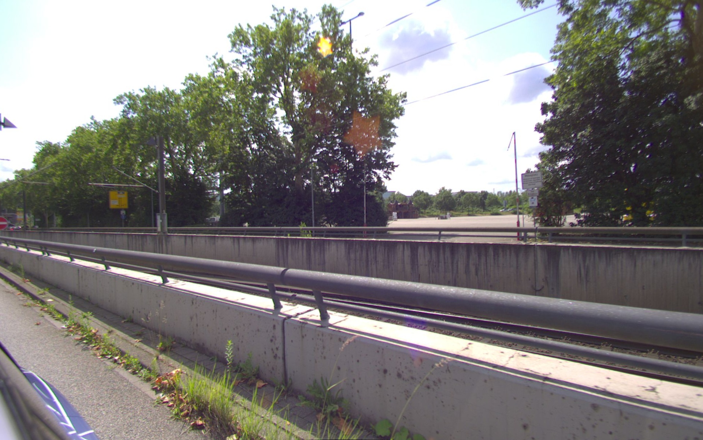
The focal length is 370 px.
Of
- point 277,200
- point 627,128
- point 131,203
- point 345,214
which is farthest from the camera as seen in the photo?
point 131,203

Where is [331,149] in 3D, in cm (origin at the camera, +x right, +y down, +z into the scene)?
(-104, -469, 2548)

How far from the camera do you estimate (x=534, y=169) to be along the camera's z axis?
64.5 ft

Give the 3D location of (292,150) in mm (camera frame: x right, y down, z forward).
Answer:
(-4954, -6118, 33793)

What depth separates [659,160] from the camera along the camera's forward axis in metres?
15.0

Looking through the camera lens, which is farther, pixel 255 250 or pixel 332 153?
pixel 332 153

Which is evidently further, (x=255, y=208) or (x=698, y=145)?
(x=255, y=208)

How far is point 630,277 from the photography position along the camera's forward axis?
7693 mm

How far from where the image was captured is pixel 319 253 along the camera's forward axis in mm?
13811

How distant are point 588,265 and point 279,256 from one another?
11.0 meters

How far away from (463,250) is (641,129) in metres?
12.2

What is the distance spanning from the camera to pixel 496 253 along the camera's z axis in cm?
946

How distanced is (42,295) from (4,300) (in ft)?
2.82

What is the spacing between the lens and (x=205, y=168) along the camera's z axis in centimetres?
4331

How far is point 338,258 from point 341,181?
15.1m

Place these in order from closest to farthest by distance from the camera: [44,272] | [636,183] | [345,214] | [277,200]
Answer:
[44,272], [636,183], [345,214], [277,200]

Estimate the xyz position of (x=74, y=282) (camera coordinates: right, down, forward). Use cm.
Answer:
(-535, 121, 719)

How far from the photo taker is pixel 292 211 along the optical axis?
31.0 metres

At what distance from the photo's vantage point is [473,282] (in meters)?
9.93

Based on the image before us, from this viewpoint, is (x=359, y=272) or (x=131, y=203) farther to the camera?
(x=131, y=203)

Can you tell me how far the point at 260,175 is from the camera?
114ft

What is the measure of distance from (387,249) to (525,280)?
4.17 m

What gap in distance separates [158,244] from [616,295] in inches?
940
